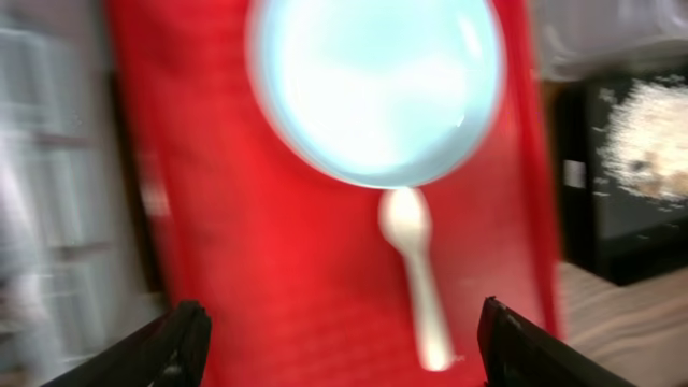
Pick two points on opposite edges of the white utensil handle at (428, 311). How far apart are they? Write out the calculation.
Real size ≈ 2.4 cm
Opposite edges: (412, 315), (442, 309)
Size in pixels = √((442 − 412)² + (315 − 309)²) = 31 px
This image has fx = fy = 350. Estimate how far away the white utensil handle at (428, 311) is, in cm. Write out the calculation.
Distance = focal length × real size / size in pixels = 350 × 2.4 / 31 = 27.1 cm
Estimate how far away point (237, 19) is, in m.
0.24
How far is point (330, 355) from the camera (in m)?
0.27
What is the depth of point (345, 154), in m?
0.26
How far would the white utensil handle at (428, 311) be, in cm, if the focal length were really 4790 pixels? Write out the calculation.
Distance = focal length × real size / size in pixels = 4790 × 2.4 / 31 = 370.8 cm
